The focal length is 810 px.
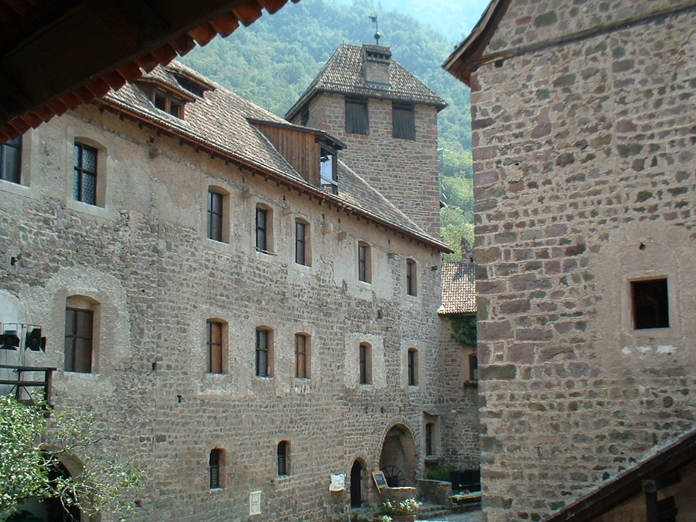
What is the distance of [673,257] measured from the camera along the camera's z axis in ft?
28.3

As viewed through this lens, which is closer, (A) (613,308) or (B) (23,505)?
(A) (613,308)

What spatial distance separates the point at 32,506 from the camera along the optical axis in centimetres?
1451

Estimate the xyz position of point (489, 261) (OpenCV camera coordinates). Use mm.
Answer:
(1673, 0, 9604)

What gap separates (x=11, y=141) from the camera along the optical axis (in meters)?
13.3

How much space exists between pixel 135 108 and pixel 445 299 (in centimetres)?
1673

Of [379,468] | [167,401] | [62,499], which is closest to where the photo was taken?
[62,499]

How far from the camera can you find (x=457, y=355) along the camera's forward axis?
1126 inches

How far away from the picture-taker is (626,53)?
9.16m

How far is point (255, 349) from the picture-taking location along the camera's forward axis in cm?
1911

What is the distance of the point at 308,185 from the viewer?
68.1 ft

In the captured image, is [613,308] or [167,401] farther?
[167,401]

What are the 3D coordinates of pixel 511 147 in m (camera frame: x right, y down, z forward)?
(1.95, -1.36, 9.72)

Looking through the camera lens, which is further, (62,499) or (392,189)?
(392,189)

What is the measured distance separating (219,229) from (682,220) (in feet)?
38.0

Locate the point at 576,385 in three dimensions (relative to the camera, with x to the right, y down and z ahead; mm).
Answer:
(2495, 1362, 8903)

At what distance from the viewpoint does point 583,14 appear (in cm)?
939

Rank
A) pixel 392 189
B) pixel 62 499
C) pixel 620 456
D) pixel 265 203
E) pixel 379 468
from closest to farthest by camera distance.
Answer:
1. pixel 620 456
2. pixel 62 499
3. pixel 265 203
4. pixel 379 468
5. pixel 392 189

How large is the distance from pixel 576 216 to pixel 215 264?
33.5 ft

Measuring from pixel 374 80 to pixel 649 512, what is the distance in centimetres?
2606

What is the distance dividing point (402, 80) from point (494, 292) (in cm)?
2396

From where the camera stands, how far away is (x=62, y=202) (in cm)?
1419

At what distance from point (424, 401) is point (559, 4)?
63.1ft
